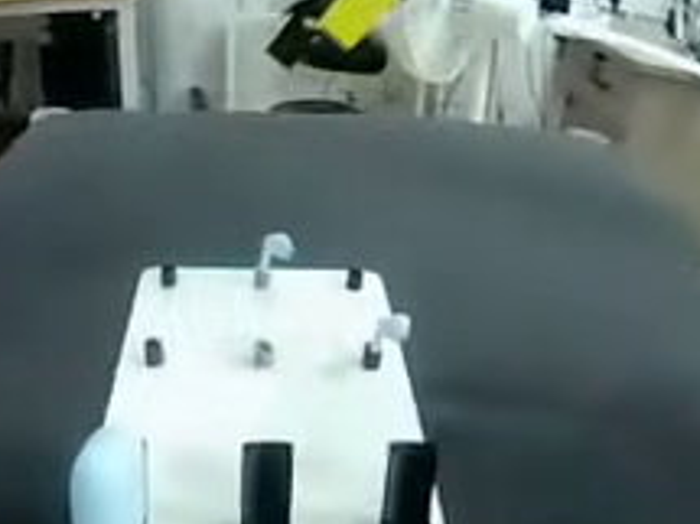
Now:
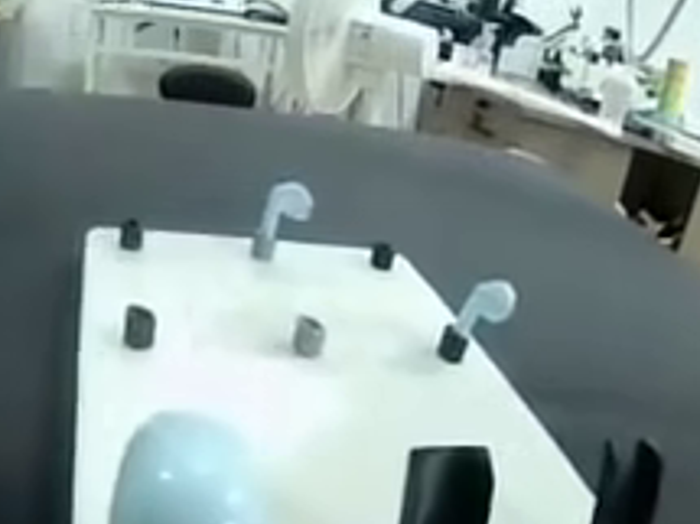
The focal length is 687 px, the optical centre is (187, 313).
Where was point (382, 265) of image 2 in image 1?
[354, 286]
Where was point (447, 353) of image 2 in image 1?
[367, 363]
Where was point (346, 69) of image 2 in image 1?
[453, 40]
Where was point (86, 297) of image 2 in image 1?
[131, 326]
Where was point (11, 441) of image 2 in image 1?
[68, 424]
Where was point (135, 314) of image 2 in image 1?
[150, 343]
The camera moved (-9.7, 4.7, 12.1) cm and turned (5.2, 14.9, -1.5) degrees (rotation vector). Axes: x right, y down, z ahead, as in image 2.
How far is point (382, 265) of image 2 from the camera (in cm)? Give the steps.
In image 1: (354, 286)
Lens distortion: small
With the camera's turn undone = (354, 286) rotated by (-5.2, -14.9, 1.5) degrees = (172, 351)
Disparity in x = 172 - 382 = -210 px
Pixels from centre = 172 - 187 = -15 px
Depth = (focal length × move right - pixels from centre × move ahead) / disparity = (687 × (-9.7) - (-15) × 12.1) / (-210) = (-6663.9 - (-181.5)) / (-210) = -6482.4 / (-210) = 30.9 cm
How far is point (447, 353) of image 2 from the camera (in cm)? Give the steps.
In image 1: (367, 363)
Lens distortion: too large to triangulate
Estimated depth ≈ 24.8 cm
